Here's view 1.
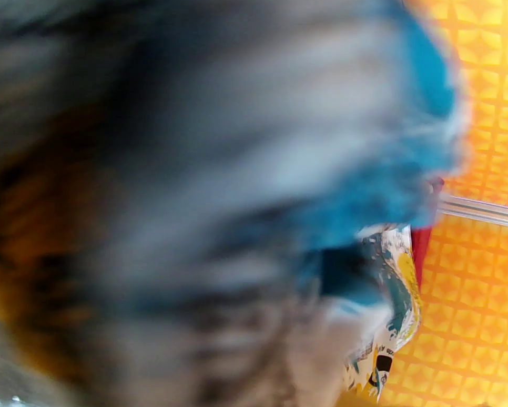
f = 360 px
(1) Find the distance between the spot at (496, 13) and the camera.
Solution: Approximately 29.6 cm.
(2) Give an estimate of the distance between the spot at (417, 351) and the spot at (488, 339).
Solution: Approximately 17.8 cm.
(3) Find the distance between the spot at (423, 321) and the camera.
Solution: It's 72.0 cm away.
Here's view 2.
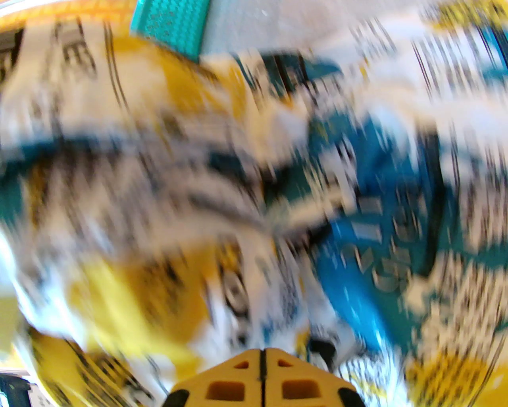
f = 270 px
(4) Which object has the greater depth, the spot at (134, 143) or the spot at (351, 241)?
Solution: The spot at (351, 241), I'd say.
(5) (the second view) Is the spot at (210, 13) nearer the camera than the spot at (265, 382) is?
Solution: No.
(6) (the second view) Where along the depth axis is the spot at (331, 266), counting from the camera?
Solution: Roughly 14.0 cm.
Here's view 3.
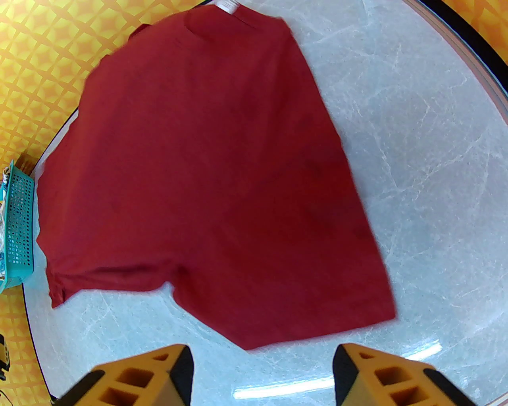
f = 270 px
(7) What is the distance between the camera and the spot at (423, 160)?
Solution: Its depth is about 20.0 cm.
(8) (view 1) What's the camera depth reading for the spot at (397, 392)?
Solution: The spot at (397, 392) sits about 67.3 cm away.
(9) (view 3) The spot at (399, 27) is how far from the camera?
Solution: It's 22.3 cm away.
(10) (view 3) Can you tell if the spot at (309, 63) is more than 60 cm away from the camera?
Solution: No.
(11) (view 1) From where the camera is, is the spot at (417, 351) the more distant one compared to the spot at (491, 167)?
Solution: Yes.
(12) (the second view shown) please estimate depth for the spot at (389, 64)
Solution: Close to 11.2 cm.
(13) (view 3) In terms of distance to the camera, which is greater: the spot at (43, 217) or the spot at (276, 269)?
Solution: The spot at (43, 217) is deeper.
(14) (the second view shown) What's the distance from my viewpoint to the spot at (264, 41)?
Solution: The depth is 20.1 cm.
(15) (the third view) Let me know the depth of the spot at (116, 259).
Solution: Estimated at 31.0 cm.
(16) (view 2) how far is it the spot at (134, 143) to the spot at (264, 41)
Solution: ~18.7 cm
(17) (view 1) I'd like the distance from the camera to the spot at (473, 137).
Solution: Looks like 54.0 cm.
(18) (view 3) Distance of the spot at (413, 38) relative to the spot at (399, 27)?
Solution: Approximately 2.4 cm.
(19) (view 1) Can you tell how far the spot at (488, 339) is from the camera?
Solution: I'd say 62.5 cm.
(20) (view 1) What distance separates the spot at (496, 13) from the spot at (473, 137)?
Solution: approx 28.9 cm
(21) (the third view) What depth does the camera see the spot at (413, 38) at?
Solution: Looks like 21.5 cm.
